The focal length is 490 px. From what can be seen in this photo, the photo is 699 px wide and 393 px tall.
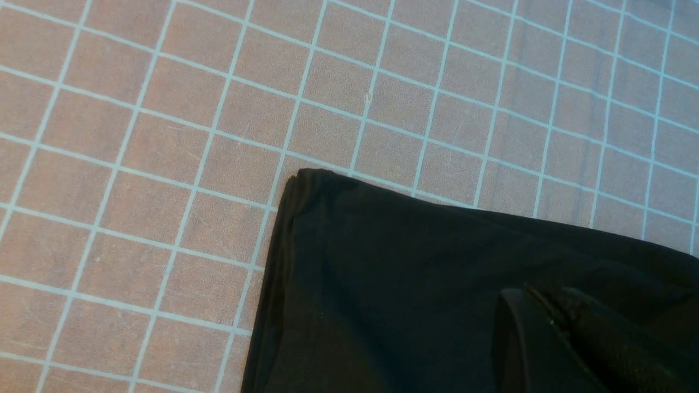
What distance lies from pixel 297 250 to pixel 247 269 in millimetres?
34

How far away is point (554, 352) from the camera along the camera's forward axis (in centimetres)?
9.0

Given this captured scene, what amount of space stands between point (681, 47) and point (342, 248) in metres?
0.347

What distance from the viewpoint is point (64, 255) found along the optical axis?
289 millimetres

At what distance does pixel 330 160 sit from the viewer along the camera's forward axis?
0.337 metres

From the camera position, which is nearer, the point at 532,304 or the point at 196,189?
the point at 532,304

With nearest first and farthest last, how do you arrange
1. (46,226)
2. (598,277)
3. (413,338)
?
(46,226) → (413,338) → (598,277)

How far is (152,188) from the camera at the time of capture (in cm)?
30.7

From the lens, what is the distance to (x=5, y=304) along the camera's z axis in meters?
0.278

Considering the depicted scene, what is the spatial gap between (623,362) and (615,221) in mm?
335

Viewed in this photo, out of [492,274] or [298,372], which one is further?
[492,274]

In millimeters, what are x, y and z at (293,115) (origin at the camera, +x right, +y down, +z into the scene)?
(-39, -59, 335)

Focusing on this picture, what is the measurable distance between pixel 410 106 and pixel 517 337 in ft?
0.910

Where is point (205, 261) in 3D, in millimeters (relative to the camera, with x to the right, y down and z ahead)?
(-91, 37, 308)

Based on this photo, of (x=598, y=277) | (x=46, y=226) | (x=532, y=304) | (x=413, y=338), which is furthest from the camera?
(x=598, y=277)

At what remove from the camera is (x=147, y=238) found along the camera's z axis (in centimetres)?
30.2

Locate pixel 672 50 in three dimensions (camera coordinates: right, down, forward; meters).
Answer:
(0.274, -0.130, 0.423)

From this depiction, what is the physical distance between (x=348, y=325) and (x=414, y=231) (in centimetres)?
7.7

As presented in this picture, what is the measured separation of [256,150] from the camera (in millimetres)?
326

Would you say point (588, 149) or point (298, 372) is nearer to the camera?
point (298, 372)

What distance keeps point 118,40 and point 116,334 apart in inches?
7.17

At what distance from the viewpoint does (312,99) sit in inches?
13.39

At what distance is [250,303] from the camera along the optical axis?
1.018 feet
